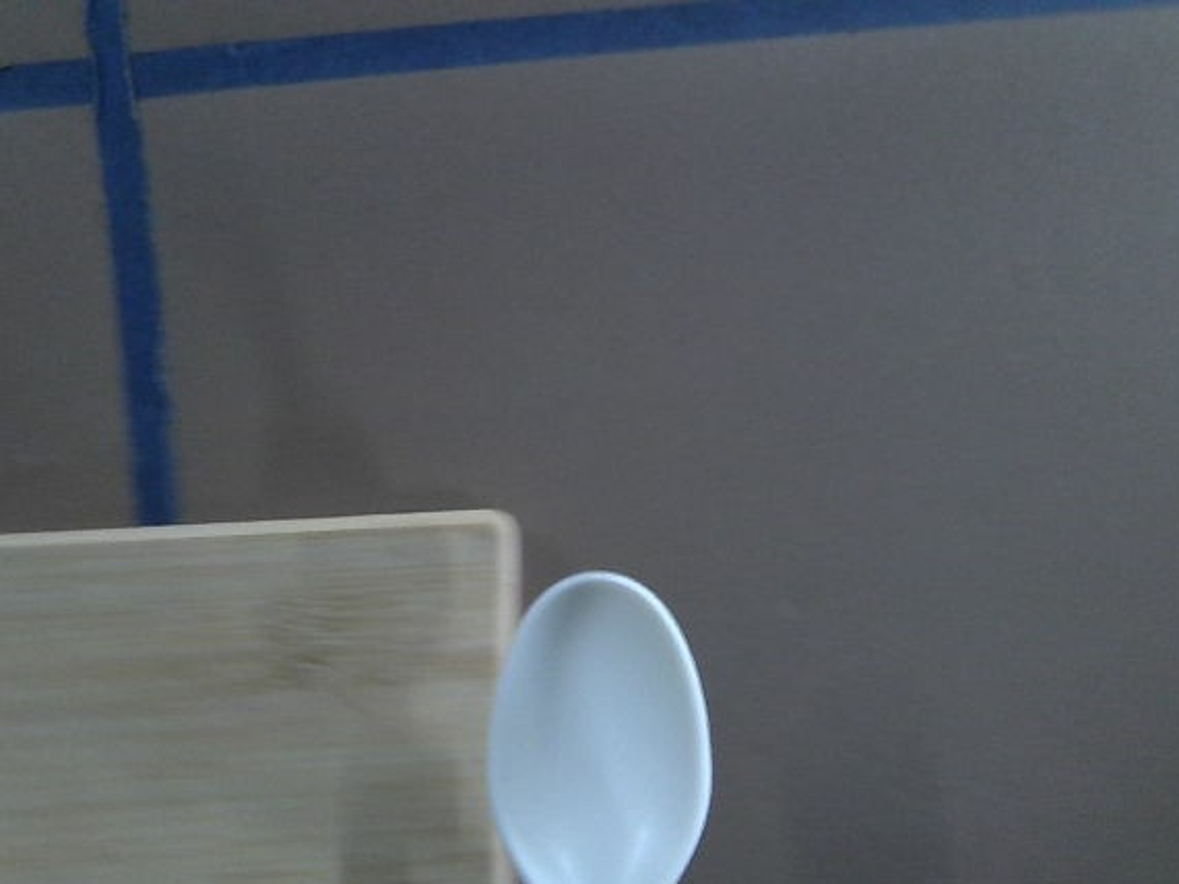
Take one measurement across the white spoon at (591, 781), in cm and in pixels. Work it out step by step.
Physical size ≈ 3.5 cm
Endpoints: (490, 781), (709, 781)
Size in pixels = 709 - 490 = 219 px
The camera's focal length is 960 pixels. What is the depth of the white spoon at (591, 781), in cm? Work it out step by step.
Depth = focal length × physical size / size in pixels = 960 × 3.5 / 219 = 15.3 cm
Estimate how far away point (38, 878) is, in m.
0.20
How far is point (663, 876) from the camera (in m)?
0.15
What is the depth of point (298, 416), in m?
0.22
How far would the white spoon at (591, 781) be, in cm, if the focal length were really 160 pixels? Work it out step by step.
Depth = focal length × physical size / size in pixels = 160 × 3.5 / 219 = 2.6 cm
